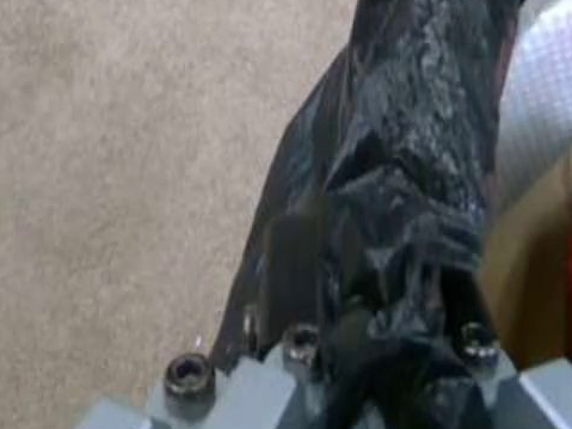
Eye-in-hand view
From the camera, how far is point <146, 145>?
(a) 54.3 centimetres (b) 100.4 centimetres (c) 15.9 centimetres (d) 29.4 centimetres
a
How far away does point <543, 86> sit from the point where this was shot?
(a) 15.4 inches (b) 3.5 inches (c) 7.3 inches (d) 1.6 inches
c
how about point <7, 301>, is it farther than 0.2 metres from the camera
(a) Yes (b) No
a
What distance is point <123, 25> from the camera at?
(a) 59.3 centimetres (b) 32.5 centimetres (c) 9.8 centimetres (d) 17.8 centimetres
a
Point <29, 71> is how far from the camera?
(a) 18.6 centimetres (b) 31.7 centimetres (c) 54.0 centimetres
c
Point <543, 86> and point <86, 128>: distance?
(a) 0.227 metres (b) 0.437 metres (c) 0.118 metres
b
